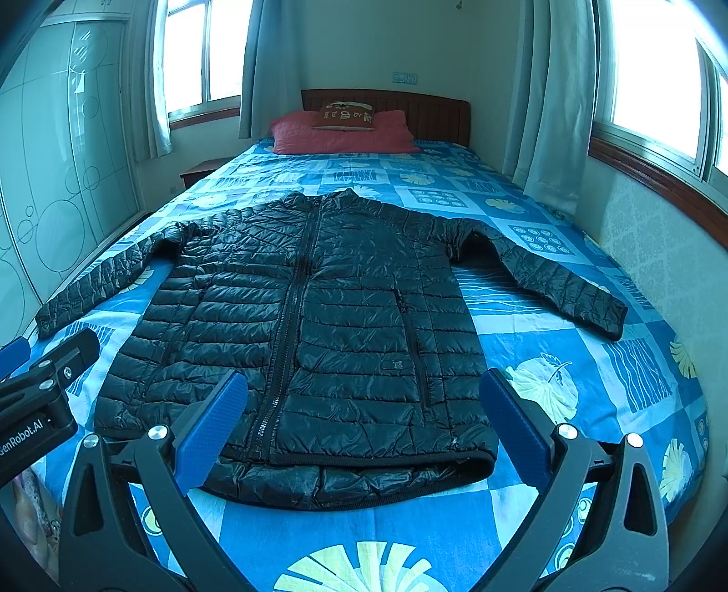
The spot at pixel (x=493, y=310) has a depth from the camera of 42.0 cm.
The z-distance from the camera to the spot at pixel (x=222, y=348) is 31.2 cm.
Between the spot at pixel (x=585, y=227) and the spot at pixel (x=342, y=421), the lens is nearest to the spot at pixel (x=342, y=421).
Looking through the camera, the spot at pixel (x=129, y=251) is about 48.6 cm away.
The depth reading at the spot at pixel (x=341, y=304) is 39.8 cm.
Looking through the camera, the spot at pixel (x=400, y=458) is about 22.3 cm away.
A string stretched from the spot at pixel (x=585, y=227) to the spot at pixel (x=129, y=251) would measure 130.5 cm.
